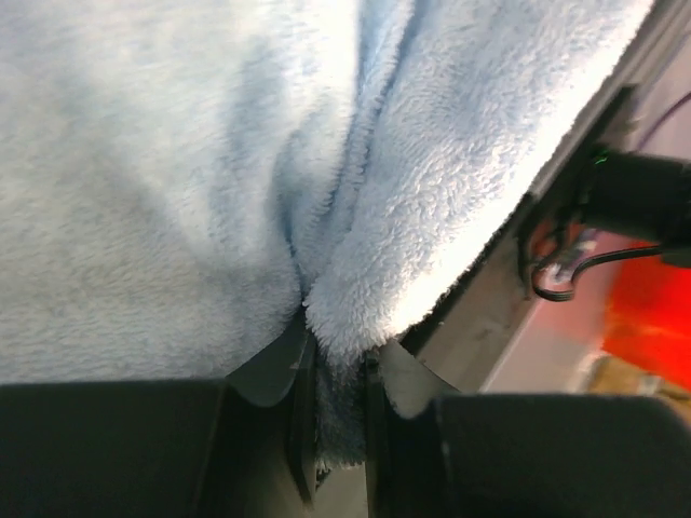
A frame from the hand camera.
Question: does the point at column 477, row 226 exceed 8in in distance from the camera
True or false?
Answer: False.

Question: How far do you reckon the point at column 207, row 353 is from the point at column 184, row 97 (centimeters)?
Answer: Around 6.6cm.

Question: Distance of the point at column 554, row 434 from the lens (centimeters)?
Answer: Around 3.2cm.

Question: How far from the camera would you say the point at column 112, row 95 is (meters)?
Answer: Around 0.089m.

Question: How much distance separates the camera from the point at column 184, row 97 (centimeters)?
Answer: Around 10.0cm.

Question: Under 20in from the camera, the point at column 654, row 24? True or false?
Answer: True.

